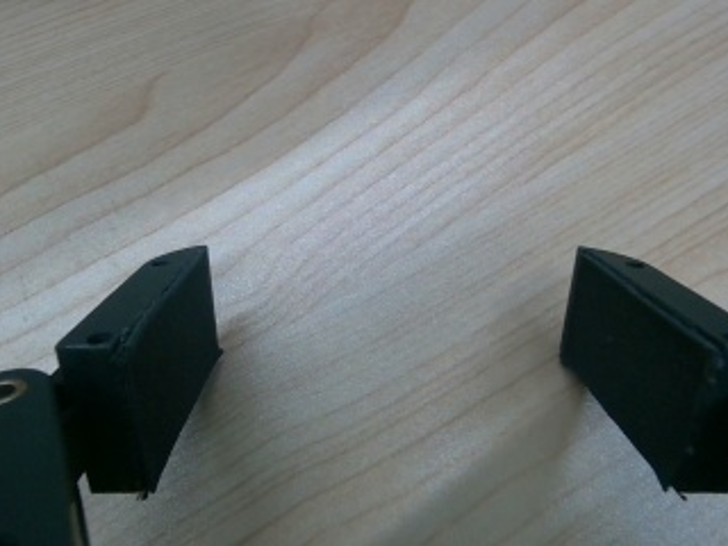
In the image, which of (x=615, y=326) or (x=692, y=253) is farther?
(x=692, y=253)

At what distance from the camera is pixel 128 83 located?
0.449 feet

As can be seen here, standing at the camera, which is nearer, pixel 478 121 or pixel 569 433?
pixel 569 433

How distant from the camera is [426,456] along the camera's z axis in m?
0.095

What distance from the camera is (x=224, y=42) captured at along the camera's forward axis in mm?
145

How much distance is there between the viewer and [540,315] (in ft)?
0.356

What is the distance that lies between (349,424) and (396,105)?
8.6 centimetres

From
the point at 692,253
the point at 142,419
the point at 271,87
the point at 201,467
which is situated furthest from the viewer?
the point at 271,87

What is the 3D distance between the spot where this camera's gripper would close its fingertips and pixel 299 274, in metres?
0.022

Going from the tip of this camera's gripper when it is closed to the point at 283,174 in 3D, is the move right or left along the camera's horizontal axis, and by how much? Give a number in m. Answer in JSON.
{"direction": "left", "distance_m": 0.028}

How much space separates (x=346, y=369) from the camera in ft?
0.334

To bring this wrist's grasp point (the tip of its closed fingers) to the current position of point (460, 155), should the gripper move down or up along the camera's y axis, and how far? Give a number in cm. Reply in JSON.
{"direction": "up", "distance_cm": 3.2}

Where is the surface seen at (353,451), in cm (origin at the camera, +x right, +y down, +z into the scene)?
(-0.2, 3.4, 9.5)

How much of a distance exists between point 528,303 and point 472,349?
0.68 inches

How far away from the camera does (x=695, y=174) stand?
12.7 centimetres

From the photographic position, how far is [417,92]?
5.42 inches

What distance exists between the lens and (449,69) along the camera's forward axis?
142 millimetres

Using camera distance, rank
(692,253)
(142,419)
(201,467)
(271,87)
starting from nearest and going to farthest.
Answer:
(142,419)
(201,467)
(692,253)
(271,87)

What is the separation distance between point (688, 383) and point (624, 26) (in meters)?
0.133

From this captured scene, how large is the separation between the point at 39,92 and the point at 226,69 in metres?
0.052

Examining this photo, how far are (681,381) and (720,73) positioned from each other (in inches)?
4.88

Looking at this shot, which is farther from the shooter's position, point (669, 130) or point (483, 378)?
point (669, 130)

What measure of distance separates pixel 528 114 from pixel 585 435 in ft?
0.275

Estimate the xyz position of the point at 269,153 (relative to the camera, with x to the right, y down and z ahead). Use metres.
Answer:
(-0.024, -0.031, 0.127)

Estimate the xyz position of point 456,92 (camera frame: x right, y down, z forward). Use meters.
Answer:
(0.026, -0.051, 0.138)

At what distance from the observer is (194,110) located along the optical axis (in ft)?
0.435

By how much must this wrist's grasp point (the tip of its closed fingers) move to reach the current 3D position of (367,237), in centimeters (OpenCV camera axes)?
(-0.7, -1.0, 0.4)
